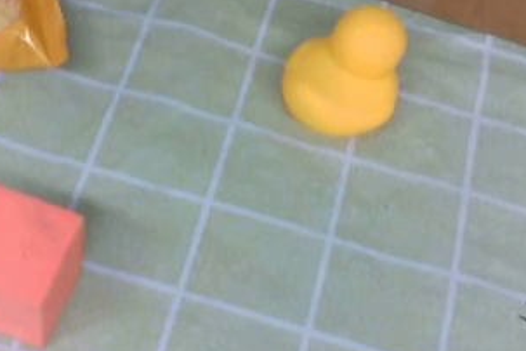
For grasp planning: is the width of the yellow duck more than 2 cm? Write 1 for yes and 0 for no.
1
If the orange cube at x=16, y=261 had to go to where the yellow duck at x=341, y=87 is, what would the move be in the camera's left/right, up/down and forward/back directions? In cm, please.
11.4 to the right, 6.2 up and 7.4 forward
